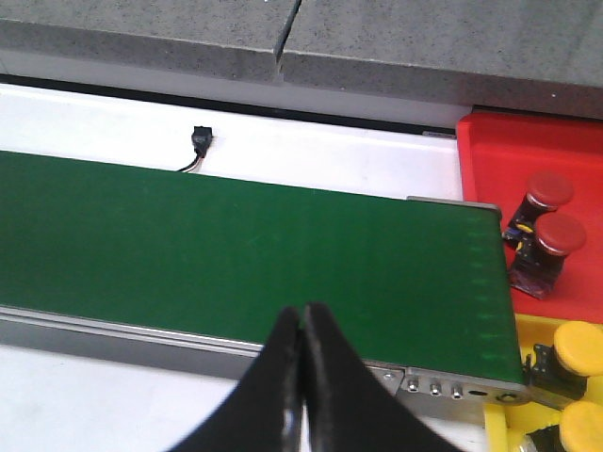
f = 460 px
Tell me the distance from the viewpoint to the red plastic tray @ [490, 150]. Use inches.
21.1

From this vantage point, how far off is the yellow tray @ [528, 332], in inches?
14.8

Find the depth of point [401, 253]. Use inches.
14.2

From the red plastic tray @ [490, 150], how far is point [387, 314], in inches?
11.7

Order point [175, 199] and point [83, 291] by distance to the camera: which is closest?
point [83, 291]

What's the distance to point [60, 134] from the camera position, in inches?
21.8

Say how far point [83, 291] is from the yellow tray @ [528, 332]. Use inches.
13.5

